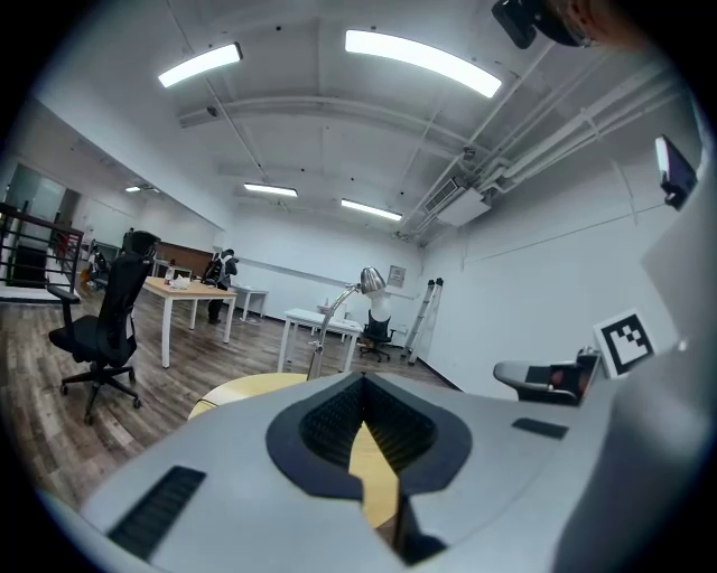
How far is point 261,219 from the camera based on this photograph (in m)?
4.37

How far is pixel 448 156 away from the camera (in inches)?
75.72

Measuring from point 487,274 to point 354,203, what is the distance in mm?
2637

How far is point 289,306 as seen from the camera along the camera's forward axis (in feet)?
14.25

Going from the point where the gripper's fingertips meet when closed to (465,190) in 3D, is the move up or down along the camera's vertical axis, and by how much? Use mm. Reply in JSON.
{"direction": "up", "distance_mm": 1485}

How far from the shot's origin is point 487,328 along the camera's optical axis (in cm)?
204.6

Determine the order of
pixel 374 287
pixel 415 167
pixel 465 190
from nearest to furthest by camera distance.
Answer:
pixel 374 287, pixel 465 190, pixel 415 167

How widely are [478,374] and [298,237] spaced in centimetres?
497.3

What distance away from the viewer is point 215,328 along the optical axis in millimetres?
2406

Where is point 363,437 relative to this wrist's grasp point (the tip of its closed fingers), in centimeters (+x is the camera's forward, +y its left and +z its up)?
(27.2, 0.1, -36.4)

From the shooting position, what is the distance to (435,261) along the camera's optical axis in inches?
158.35

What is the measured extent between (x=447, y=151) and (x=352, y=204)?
187.8cm

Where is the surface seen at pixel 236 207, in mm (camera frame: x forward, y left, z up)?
(4290, 3876, 2520)

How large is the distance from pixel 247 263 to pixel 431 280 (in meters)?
4.96

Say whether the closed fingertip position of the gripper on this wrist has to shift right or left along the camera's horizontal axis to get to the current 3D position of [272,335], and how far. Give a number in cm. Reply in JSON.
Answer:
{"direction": "left", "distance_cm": 177.8}

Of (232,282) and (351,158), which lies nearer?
(351,158)

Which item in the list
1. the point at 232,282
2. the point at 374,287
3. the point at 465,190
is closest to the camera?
the point at 374,287

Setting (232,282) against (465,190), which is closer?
(465,190)

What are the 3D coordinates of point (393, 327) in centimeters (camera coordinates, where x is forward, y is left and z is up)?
(456.5, -90.2, -109.2)

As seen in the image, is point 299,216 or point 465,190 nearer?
point 465,190

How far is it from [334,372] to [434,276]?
3103 millimetres

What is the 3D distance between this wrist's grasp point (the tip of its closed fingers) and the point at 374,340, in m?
3.45

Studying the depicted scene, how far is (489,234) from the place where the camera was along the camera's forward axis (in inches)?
91.80

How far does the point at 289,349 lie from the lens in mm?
2242

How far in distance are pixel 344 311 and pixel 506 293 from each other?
2.18 metres

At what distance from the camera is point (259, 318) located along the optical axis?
402.6 centimetres

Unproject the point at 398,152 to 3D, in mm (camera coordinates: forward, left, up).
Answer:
(2301, -606, 2222)
